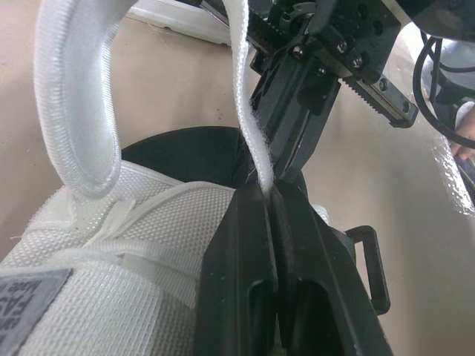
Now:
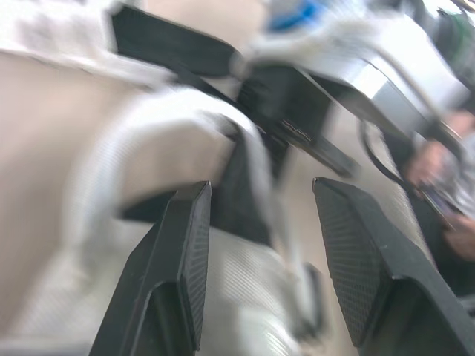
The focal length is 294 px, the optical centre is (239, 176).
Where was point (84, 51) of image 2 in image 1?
out of view
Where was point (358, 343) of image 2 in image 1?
on the gripper
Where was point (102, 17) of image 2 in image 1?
out of view
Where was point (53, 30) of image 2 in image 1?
out of view
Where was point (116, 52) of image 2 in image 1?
out of view
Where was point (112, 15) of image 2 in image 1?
out of view
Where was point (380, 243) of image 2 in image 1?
on the gripper
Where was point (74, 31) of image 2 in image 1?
out of view
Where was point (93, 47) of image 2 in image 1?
out of view
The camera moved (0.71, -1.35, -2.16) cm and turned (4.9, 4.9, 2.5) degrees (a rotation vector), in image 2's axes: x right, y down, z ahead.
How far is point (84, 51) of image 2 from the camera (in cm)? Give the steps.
Same point in image 1: out of view, so can't triangulate
Depth by eye ≈ 21.0 cm
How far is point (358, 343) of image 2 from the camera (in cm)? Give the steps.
Same point in image 1: it moves with the camera, so can't triangulate
Depth by eye ≈ 6.9 cm
